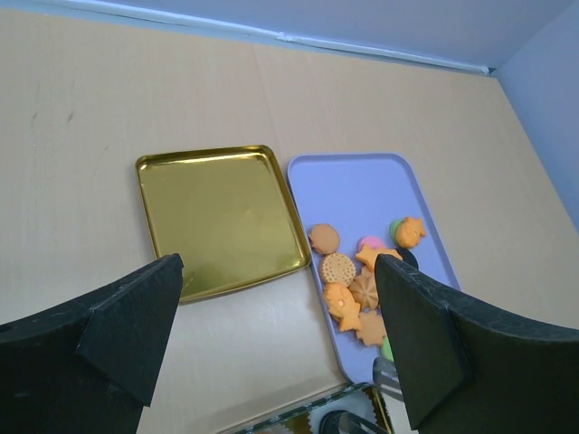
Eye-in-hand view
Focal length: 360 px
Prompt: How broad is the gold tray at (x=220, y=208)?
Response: 17.6 cm

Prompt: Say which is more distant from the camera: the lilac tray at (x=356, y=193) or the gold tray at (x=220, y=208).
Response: the lilac tray

